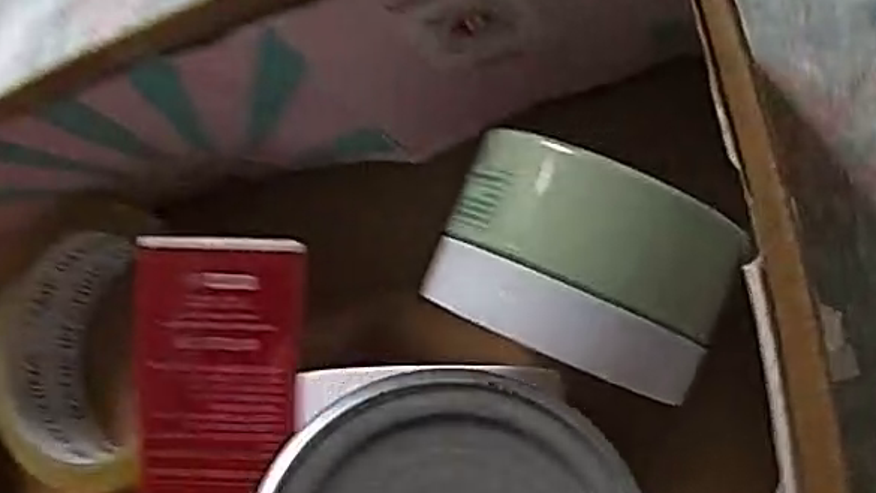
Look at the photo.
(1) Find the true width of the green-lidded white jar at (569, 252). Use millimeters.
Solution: Looks like 43 mm.
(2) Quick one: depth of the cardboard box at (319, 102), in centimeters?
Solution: Somewhere near 23.6 cm.
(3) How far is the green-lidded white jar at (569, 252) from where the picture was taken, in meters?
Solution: Approximately 0.190 m.
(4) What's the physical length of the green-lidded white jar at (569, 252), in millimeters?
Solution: I'd say 62 mm.
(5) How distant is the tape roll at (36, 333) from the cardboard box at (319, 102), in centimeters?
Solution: Roughly 14.1 cm.
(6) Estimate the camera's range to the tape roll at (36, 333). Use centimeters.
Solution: The tape roll at (36, 333) sits about 30.2 cm away.
